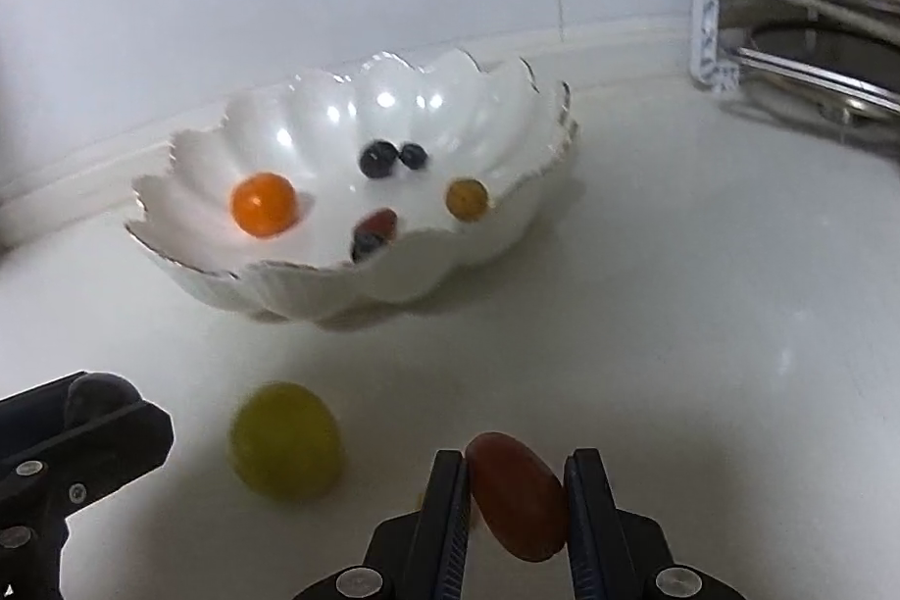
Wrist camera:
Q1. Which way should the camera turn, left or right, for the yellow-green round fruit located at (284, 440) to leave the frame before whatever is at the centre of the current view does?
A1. Right.

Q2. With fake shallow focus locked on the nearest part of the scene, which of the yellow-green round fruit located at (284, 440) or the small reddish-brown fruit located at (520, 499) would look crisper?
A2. The small reddish-brown fruit.

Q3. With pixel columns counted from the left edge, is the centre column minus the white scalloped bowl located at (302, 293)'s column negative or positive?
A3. Positive.

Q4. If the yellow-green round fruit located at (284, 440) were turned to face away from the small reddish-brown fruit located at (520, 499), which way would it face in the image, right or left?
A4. Left.

